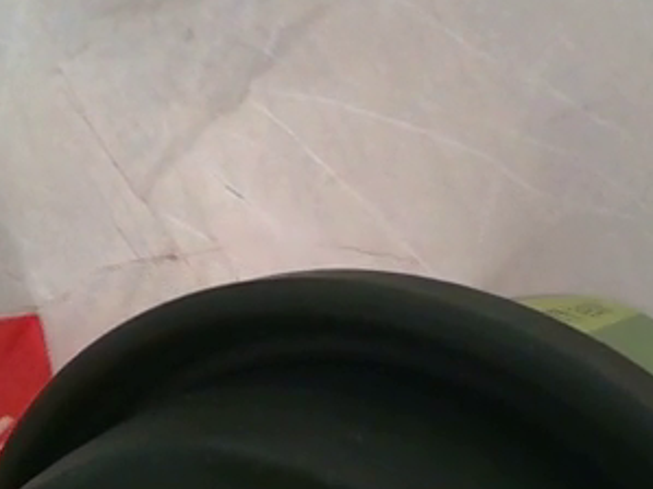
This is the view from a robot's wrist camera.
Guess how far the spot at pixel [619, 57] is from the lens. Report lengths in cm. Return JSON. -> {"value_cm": 16.3}
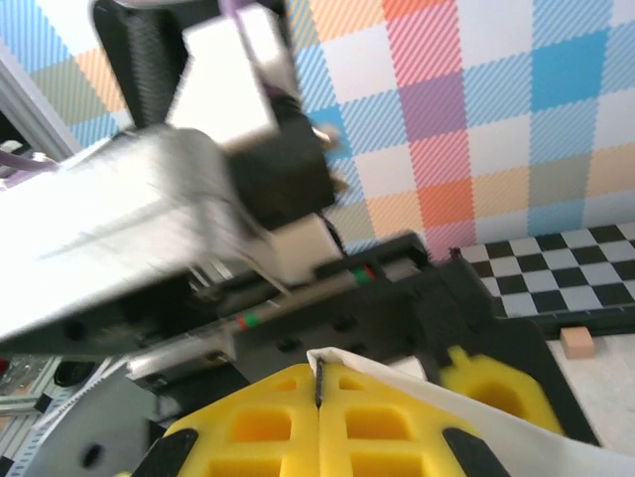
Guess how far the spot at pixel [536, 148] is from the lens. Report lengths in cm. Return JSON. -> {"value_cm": 58.7}
